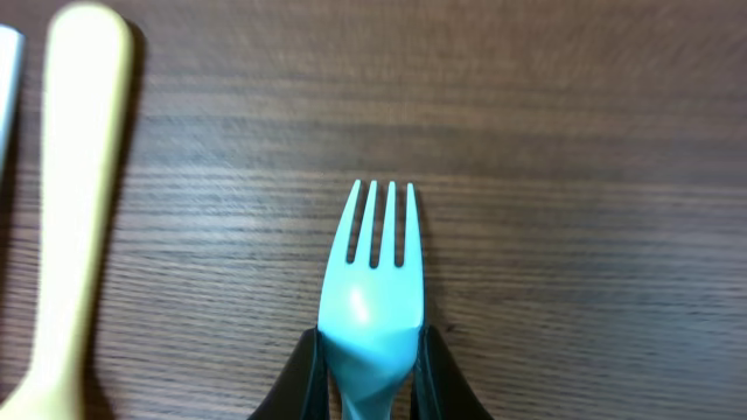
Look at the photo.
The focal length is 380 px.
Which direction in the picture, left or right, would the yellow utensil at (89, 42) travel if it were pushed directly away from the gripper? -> left
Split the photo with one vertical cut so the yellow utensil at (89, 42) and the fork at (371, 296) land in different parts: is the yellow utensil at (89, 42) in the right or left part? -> left
